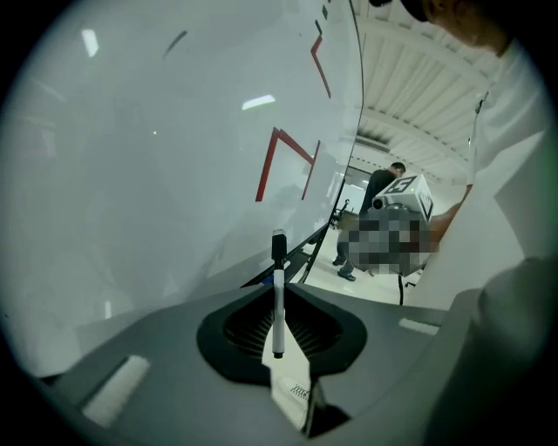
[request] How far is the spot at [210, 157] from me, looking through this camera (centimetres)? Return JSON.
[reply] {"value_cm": 7.8}
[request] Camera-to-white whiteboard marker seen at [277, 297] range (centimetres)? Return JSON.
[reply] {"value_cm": 10.6}
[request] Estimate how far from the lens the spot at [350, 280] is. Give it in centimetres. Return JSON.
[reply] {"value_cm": 178.8}
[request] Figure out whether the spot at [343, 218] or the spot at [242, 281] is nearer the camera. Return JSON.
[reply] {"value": "spot at [242, 281]"}
